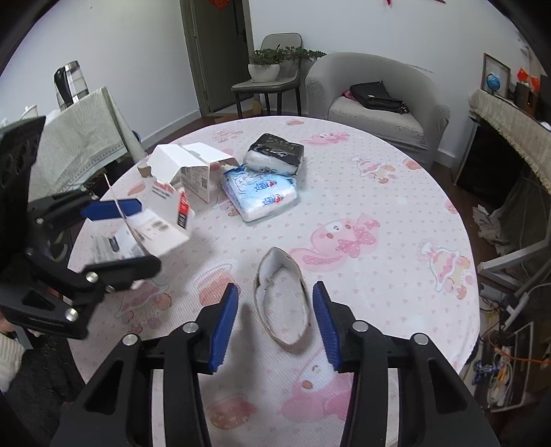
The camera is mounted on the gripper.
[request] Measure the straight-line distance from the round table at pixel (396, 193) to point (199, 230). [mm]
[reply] ~204 mm
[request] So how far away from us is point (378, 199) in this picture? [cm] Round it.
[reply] ~19 cm
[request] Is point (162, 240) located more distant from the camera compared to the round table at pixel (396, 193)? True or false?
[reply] False
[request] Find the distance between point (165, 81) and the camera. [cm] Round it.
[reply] ~152 cm
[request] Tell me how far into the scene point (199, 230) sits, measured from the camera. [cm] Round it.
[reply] ~18 cm
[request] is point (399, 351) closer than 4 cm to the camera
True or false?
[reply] False
